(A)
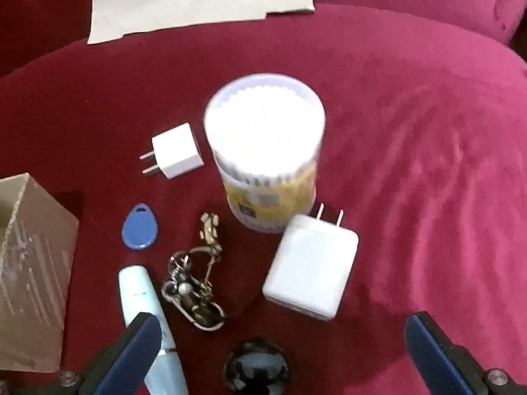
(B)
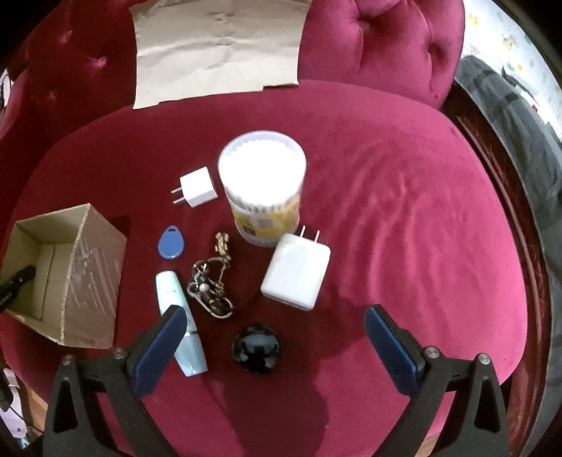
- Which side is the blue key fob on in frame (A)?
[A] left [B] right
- [A] left
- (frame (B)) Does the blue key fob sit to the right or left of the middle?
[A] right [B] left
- [B] left
